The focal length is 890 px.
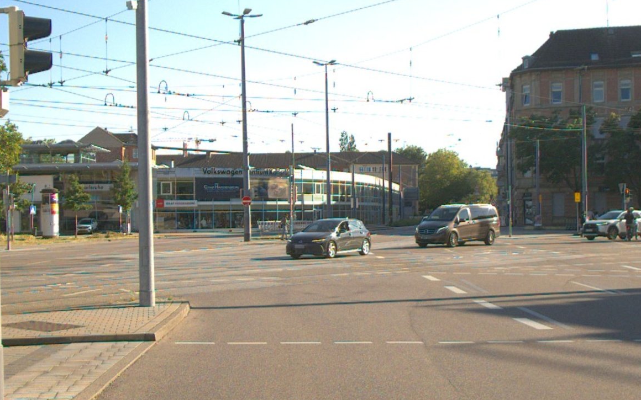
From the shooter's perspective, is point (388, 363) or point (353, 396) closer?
point (353, 396)

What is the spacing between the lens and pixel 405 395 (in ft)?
26.6

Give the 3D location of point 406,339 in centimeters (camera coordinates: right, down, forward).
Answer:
(115, 178, 1194)

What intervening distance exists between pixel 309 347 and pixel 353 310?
4.76m

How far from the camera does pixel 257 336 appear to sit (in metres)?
12.0

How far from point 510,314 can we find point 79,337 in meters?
7.62

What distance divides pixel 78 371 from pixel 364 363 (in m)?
3.13

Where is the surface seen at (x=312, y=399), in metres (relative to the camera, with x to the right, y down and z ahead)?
(-0.07, 1.67, 7.78)

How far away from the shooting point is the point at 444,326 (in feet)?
44.5

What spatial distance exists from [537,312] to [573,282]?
21.1 feet

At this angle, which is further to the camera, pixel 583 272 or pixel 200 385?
pixel 583 272

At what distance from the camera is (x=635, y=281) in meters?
22.2

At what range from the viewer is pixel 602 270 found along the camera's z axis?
1023 inches

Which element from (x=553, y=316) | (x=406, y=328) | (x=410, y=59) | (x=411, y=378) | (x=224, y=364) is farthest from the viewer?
(x=410, y=59)

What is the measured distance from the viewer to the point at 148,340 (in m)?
11.2

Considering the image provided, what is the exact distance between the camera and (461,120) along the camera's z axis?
3805cm

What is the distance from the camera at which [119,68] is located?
80.4 ft

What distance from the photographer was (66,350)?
34.5ft

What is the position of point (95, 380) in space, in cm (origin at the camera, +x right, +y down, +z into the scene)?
(-217, 166, 851)

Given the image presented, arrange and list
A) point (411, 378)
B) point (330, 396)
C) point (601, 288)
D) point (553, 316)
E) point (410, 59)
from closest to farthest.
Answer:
1. point (330, 396)
2. point (411, 378)
3. point (553, 316)
4. point (601, 288)
5. point (410, 59)

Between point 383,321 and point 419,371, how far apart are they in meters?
4.67

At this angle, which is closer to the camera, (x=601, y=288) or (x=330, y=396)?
(x=330, y=396)

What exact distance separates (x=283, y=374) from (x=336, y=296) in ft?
30.1
